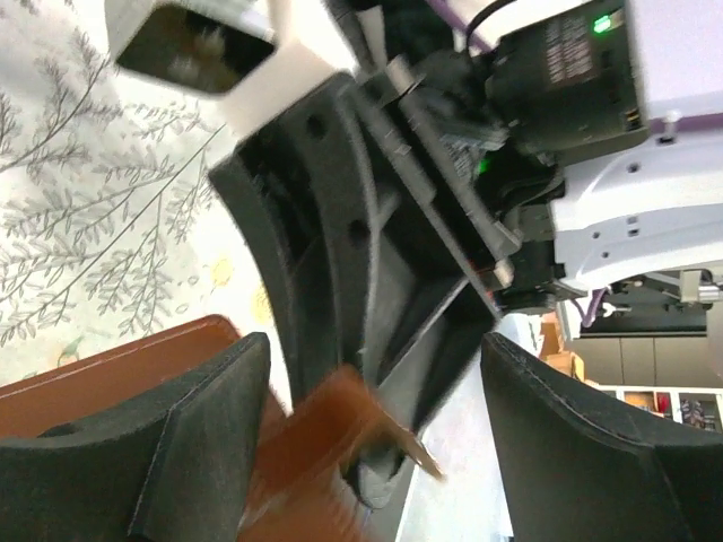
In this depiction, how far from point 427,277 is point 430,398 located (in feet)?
0.13

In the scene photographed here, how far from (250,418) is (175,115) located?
0.17 m

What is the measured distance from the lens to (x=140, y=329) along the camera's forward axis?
0.21 meters

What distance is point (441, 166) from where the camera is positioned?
163 millimetres

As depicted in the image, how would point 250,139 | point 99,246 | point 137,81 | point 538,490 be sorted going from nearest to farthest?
point 538,490 → point 250,139 → point 99,246 → point 137,81

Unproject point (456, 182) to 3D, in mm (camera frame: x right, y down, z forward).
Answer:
(33, -31, 167)

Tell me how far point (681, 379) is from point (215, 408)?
17.040 ft

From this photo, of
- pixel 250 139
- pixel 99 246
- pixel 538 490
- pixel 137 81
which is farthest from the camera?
pixel 137 81

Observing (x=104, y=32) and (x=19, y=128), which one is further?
(x=104, y=32)

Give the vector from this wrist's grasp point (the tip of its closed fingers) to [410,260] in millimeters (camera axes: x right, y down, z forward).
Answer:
(12, -24, 19)

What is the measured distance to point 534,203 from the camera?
0.858 ft

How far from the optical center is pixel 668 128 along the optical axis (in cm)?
24.1

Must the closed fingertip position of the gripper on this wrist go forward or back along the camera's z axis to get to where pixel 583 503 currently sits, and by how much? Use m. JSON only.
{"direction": "back", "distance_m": 0.076}

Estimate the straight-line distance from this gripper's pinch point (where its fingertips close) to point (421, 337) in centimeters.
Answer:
2.3

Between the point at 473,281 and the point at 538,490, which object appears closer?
the point at 538,490

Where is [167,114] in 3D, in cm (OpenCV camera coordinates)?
(-9.3, -7.5, 23.8)

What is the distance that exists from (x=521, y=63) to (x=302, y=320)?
136mm

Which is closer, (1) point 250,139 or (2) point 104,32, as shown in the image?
(1) point 250,139

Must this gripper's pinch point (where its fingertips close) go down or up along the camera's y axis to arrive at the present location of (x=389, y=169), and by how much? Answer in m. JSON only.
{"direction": "up", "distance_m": 0.052}

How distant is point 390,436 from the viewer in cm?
14.1

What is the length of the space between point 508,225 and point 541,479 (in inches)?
7.45

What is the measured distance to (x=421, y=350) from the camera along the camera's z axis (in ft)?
0.54

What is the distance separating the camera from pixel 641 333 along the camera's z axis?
4.77 meters

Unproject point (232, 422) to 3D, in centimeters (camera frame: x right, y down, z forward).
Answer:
(-2.9, 3.4, 11.1)

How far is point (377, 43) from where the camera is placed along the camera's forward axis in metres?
0.42

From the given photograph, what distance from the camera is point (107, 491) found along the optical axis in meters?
0.06

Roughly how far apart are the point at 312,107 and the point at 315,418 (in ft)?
0.29
